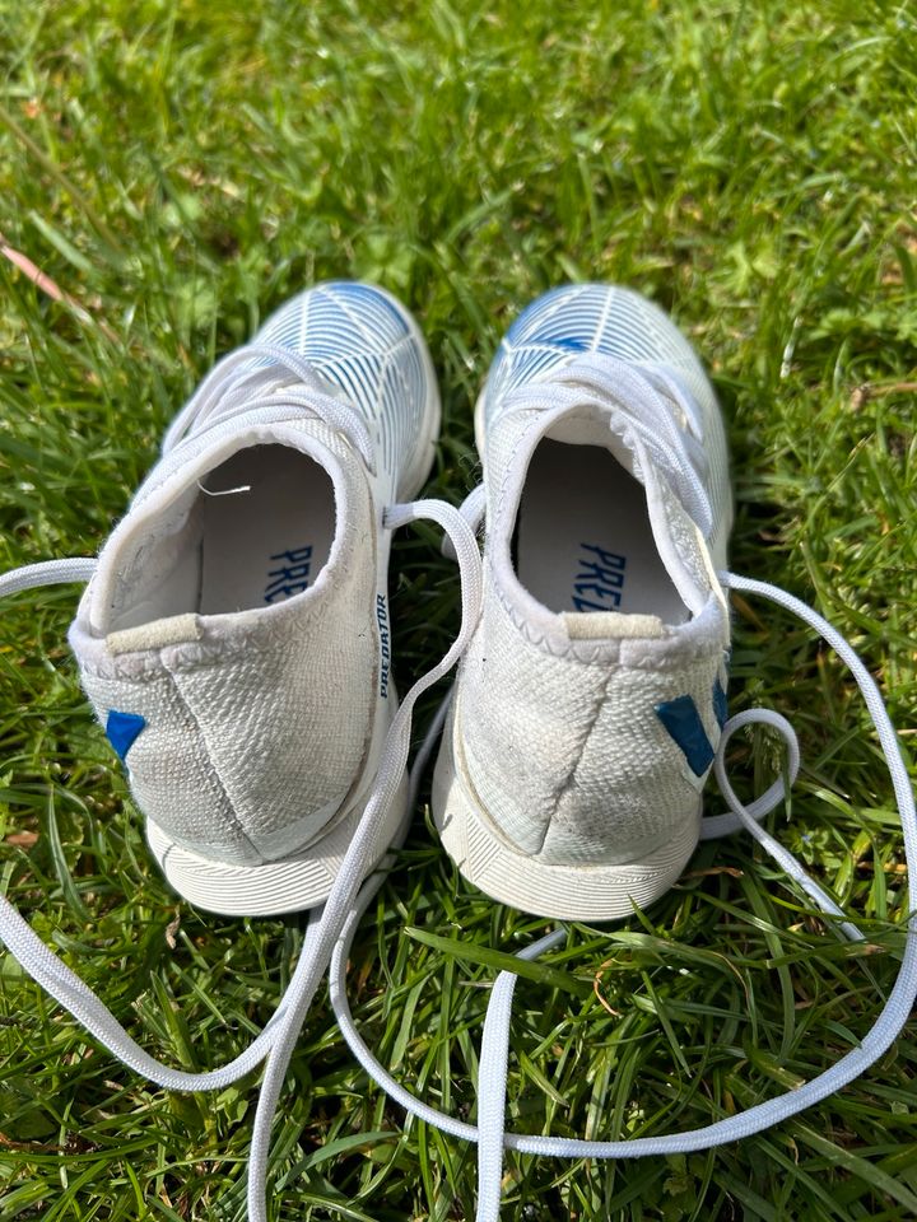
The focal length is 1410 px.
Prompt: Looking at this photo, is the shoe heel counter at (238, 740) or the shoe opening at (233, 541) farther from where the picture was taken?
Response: The shoe opening is farther.

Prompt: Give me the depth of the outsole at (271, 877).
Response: That's 38.0 centimetres.

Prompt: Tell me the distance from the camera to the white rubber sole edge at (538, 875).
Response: I'd say 37.7 centimetres.

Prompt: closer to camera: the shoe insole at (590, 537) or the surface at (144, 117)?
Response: The shoe insole at (590, 537), by the look of it.

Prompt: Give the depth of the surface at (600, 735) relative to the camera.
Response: The depth is 32.8 centimetres.

